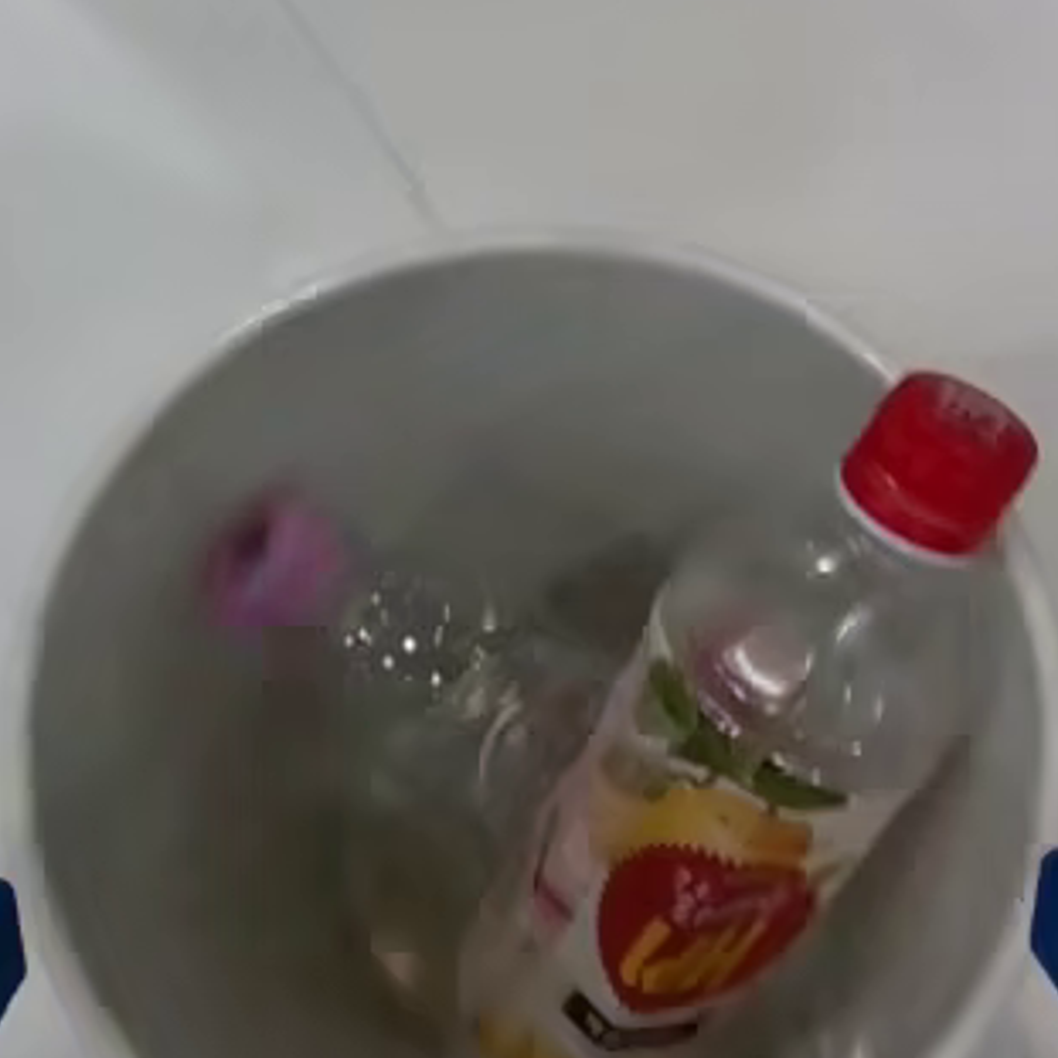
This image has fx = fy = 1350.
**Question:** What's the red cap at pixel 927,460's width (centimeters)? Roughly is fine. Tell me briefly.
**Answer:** Approximately 3 cm.

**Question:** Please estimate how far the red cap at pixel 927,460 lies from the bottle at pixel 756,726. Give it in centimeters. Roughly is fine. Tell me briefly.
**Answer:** Looks like 6 cm.

